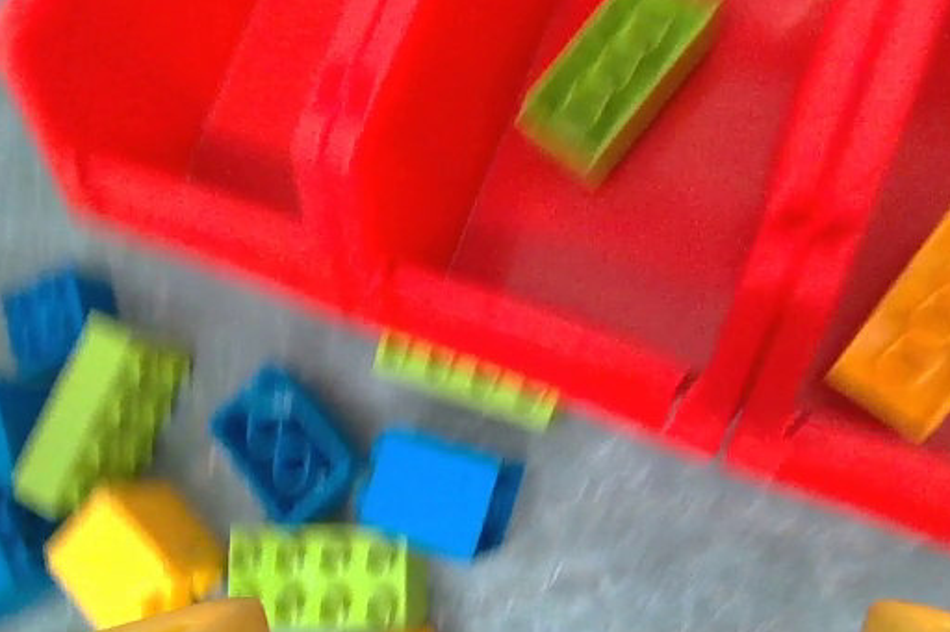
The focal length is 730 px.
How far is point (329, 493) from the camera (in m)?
0.236
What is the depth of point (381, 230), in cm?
21.1
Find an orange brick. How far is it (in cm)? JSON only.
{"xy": [937, 323], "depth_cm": 20.1}
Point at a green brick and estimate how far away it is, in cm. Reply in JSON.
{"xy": [622, 62], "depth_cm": 23.2}
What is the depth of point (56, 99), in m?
0.231
